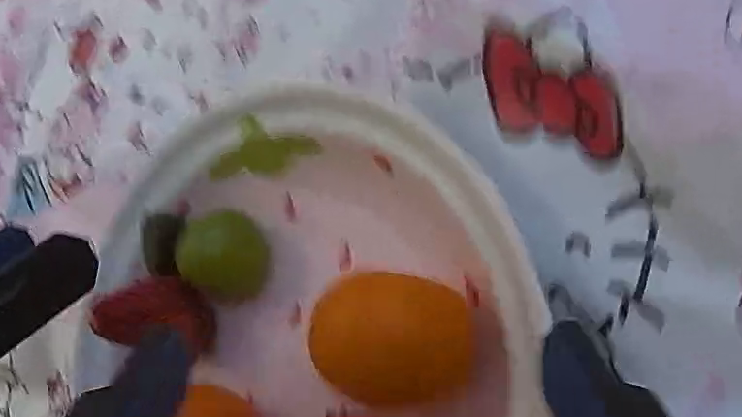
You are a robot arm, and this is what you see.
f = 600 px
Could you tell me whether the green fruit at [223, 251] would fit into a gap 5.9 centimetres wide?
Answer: yes
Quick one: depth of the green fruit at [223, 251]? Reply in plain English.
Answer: The green fruit at [223, 251] appears at a camera distance of 20.4 centimetres.
